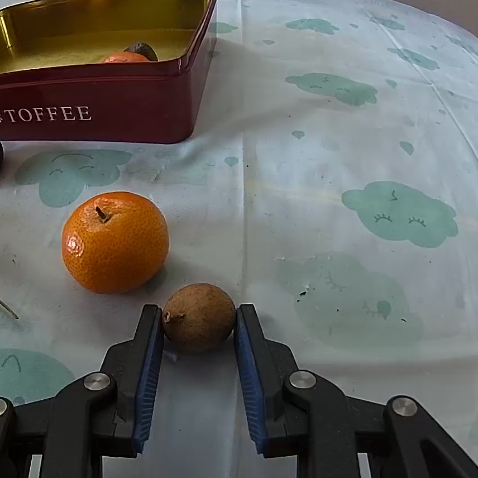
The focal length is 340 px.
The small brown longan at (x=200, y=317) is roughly 0.024 metres across.
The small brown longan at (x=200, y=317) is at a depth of 0.109 metres.
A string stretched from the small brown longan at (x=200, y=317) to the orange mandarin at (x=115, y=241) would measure 0.039 metres.
